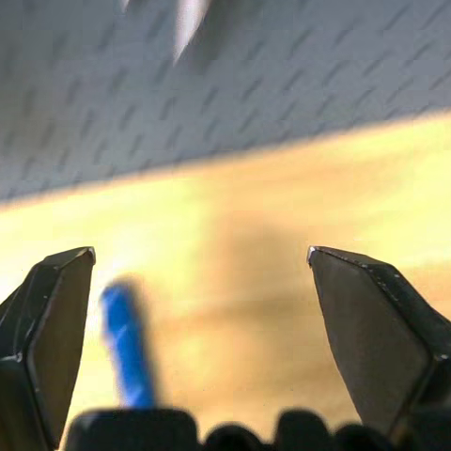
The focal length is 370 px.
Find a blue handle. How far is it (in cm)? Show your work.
Position in the image: (127, 343)
Edge pixels: (110, 349), (144, 342)
Size in pixels = sqrt((144 - 110)**2 + (349 - 342)**2) = 35 px
Physical size ~ 1.9 cm
Depth = focal length * physical size / size in pixels = 370 * 1.9 / 35 = 20.1 cm
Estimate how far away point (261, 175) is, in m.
0.247
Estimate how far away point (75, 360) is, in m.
0.083
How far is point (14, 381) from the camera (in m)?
0.062
